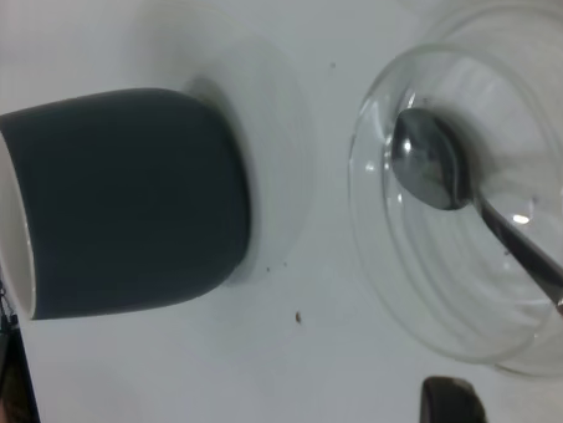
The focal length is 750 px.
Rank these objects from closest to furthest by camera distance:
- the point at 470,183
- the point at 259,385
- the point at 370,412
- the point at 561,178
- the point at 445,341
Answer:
the point at 561,178
the point at 470,183
the point at 445,341
the point at 370,412
the point at 259,385

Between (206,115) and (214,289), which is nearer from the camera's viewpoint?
(206,115)

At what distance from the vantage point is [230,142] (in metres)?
0.31

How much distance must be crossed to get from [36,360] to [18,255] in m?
0.55

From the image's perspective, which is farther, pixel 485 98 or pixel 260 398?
pixel 260 398

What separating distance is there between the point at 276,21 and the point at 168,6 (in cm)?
9.6

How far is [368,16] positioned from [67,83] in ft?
1.12

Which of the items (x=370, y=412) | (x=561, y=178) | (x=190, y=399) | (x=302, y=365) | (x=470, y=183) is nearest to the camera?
(x=561, y=178)

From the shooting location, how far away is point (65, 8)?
487 millimetres

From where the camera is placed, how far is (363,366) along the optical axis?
0.26 meters

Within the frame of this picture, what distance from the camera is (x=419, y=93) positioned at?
209 mm

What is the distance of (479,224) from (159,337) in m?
0.29

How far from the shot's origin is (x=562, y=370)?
18.3cm

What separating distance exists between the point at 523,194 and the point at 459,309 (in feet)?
0.14

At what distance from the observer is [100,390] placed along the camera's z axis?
1.964 ft

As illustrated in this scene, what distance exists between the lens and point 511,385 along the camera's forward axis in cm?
19.9

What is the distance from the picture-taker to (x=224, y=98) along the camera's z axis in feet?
1.03

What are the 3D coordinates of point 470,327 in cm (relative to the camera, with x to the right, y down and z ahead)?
(5.2, 3.2, 20.8)

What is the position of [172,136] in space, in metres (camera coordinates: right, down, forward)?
(-0.042, -0.029, 0.294)

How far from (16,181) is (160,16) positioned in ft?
0.42

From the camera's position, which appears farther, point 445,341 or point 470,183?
point 445,341

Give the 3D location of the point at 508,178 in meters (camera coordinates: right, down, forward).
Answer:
(0.056, -0.008, 0.185)

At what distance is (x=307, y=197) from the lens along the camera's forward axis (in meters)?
0.27
